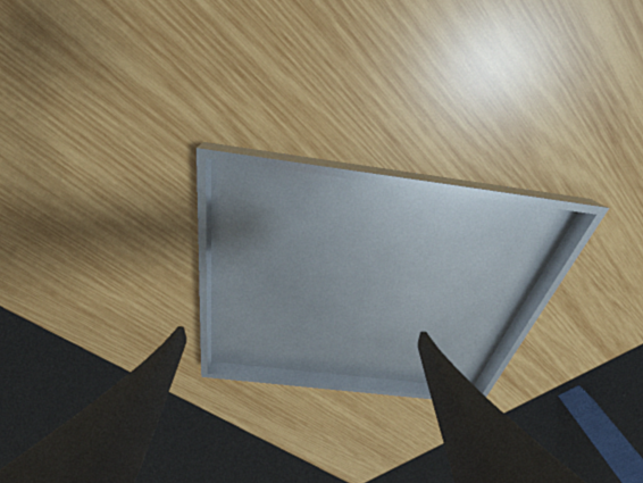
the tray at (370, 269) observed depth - 27 centimeters
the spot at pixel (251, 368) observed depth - 31 centimeters
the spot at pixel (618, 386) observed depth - 180 centimeters
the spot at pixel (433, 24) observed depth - 19 centimeters
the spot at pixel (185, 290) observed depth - 27 centimeters
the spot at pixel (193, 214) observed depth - 24 centimeters
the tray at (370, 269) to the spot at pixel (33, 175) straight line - 25 centimeters
